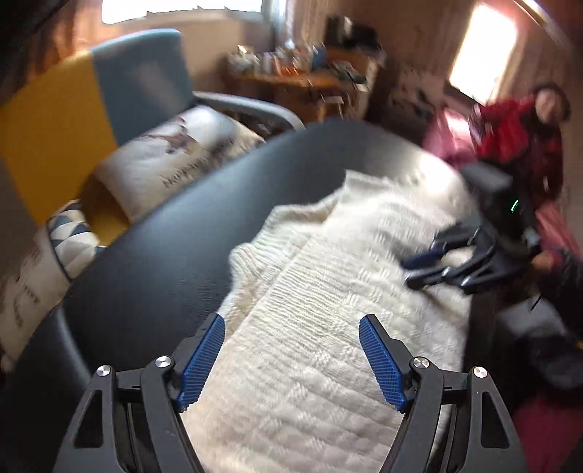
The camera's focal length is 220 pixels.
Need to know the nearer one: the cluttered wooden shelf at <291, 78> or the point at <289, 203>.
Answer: point at <289, 203>
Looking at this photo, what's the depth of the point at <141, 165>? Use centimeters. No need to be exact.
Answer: 50
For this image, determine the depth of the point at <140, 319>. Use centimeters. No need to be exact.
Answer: 20
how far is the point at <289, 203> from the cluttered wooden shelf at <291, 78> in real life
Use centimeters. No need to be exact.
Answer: 105
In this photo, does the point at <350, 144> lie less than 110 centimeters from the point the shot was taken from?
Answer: Yes.
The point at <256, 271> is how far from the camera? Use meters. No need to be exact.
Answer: 0.24
